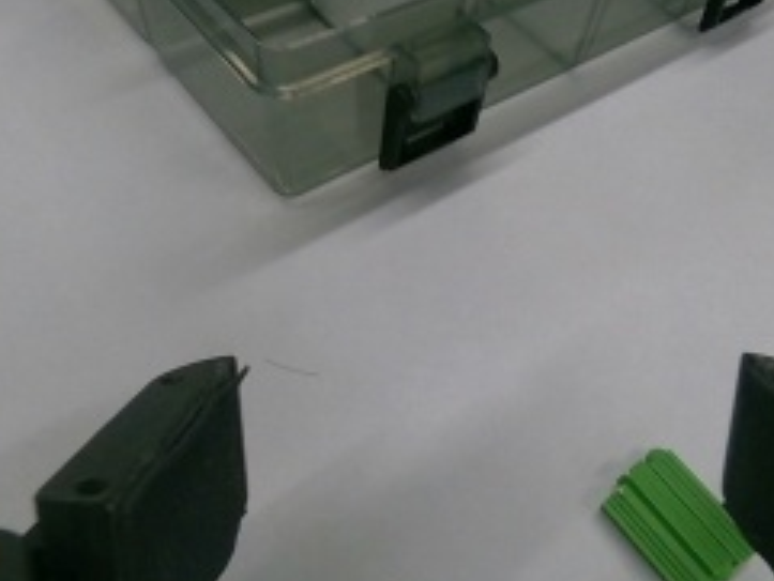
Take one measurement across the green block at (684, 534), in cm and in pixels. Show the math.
Actual size ≈ 2.6 cm
Opposite edges: (628, 469), (724, 580)
Size in the image = √((724 - 628)² + (580 - 469)²) = 147 px
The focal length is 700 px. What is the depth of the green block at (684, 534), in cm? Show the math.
Depth = focal length × actual size / size in the image = 700 × 2.6 / 147 = 12.4 cm
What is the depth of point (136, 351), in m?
0.140
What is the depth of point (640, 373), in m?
0.150
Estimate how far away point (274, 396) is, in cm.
13.8
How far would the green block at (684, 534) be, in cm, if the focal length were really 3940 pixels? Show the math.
Depth = focal length × actual size / size in the image = 3940 × 2.6 / 147 = 69.7 cm
